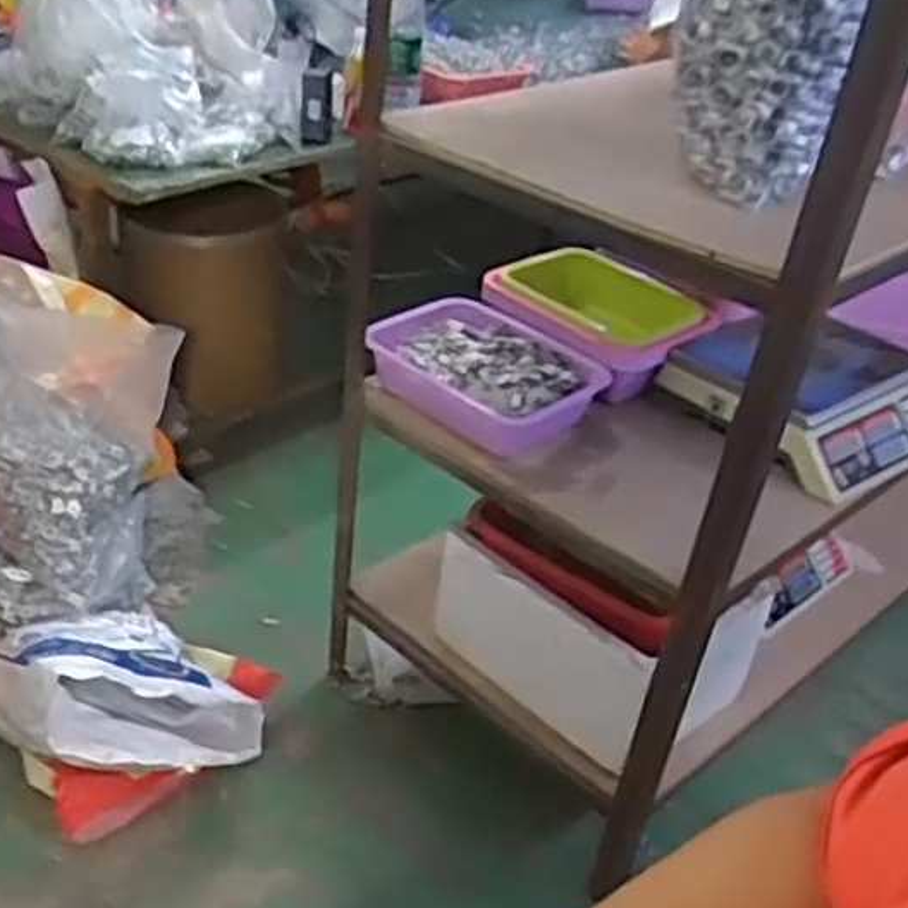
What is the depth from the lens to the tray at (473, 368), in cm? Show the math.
Edges: (378, 321), (573, 428)
Real span parallel to the image plane ≈ 29.1 cm
Apparent span = √((573 - 378)² + (428 - 321)²) = 222 px
Focal length ≈ 1070 px
Distance = focal length × real span / apparent span = 1070 × 29.1 / 222 = 140.3 cm
